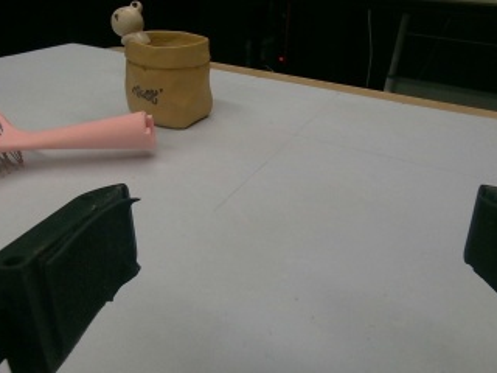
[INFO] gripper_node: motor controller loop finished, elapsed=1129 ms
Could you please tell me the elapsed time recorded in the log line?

1129 ms

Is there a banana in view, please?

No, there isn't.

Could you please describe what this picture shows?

A robot gripper's dark jaws are over a white tabletop, with a pink-handled brush on the left and a tan pot with a small bear-like figure on its rim behind it.

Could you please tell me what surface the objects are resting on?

A white tabletop.

Please tell me whether the brush near x=75, y=135 or the pot near x=168, y=80 is farther from the camera.

Between the brush near x=75, y=135 and the pot near x=168, y=80, the greater distance from the camera belongs to the pot.

